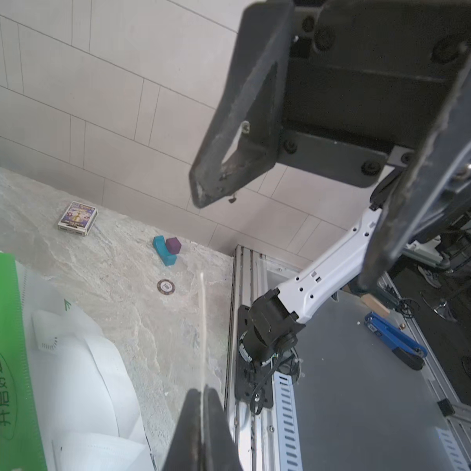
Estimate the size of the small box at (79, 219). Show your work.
Physical size ≈ 7.1 cm
Opposite edges: (64, 212), (91, 225)
Size in pixels = √((91 − 64)² + (225 − 212)²) = 30 px
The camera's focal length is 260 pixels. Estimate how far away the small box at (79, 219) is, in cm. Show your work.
Distance from the camera = focal length × physical size / size in pixels = 260 × 7.1 / 30 = 61.5 cm
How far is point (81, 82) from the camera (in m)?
0.581
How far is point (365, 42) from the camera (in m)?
0.104
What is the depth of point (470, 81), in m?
0.072
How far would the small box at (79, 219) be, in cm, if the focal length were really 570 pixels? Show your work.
Distance from the camera = focal length × physical size / size in pixels = 570 × 7.1 / 30 = 134.9 cm
